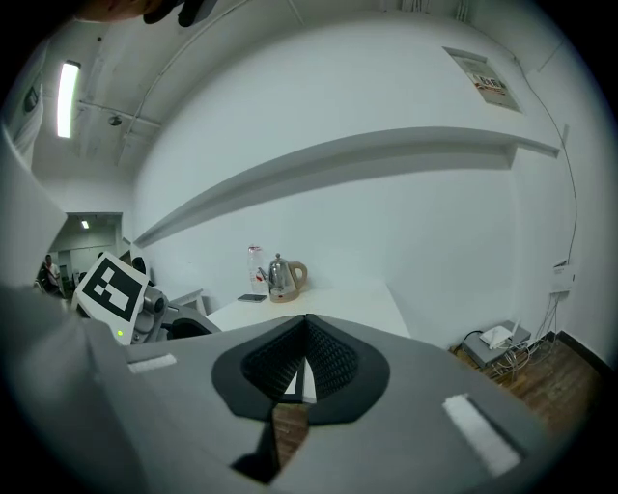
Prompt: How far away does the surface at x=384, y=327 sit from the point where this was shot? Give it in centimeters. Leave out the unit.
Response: 36.6

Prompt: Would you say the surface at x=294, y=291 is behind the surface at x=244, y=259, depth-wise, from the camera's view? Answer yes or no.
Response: No.

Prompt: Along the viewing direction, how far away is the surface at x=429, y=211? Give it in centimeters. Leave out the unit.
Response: 58.0

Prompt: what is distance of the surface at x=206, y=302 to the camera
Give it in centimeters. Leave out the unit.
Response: 114.1

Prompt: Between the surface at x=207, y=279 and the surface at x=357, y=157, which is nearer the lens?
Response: surface at x=357, y=157

